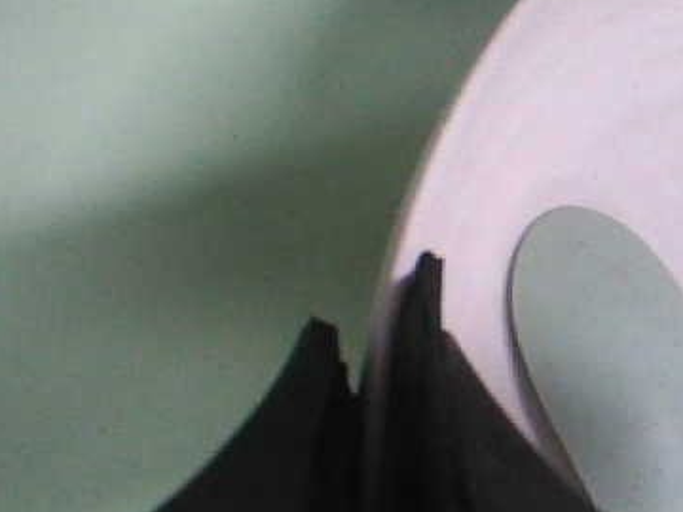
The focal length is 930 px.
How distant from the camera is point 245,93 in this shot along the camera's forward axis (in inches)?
8.38

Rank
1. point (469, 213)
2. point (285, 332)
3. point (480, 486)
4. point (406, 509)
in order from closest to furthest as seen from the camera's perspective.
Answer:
point (480, 486) → point (406, 509) → point (469, 213) → point (285, 332)

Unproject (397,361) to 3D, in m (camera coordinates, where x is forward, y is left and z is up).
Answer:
(0.121, -0.007, -0.013)

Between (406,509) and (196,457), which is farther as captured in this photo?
(196,457)

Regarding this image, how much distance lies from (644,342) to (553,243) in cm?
3.1

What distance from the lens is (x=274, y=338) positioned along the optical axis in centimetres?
20.9

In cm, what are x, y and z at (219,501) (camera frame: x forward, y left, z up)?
(8.1, 1.0, -2.1)

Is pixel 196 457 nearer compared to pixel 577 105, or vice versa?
pixel 577 105

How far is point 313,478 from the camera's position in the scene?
3.47 inches

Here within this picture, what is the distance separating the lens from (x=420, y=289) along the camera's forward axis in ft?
0.411

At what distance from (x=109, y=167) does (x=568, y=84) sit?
0.095 metres

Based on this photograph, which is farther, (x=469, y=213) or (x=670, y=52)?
(x=670, y=52)

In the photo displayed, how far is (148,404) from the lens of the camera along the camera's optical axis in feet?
0.634

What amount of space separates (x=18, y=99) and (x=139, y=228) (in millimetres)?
35

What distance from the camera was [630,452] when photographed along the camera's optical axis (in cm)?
18.3

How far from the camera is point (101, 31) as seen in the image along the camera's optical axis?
19.6 cm

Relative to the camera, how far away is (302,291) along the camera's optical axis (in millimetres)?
214

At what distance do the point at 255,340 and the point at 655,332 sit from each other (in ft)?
0.278

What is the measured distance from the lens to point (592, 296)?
18.1 centimetres

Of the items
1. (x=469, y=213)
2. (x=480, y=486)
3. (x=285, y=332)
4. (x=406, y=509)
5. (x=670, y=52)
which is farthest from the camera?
(x=285, y=332)

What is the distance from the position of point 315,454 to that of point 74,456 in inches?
4.20

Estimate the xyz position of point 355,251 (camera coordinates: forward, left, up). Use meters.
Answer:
(0.223, -0.003, 0.001)

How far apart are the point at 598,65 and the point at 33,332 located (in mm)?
120
